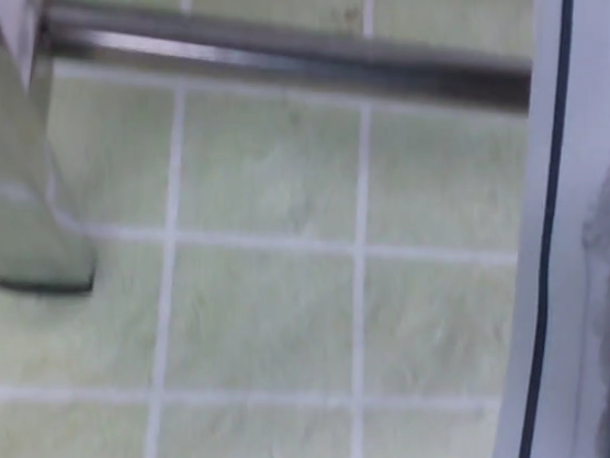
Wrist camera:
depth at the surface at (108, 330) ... 9.6 in
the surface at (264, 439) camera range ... 9.4 in
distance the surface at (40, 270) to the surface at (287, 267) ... 2.4 in
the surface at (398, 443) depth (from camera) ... 9.6 in
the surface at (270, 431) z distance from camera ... 9.5 in
